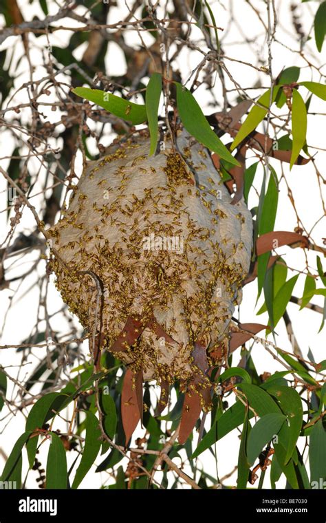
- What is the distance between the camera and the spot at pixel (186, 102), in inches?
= 42.9
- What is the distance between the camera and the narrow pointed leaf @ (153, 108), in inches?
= 41.2
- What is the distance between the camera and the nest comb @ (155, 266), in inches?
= 43.2
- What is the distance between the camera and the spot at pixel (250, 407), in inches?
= 44.1
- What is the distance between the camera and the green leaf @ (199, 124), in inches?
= 42.5
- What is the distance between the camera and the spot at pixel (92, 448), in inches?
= 44.4
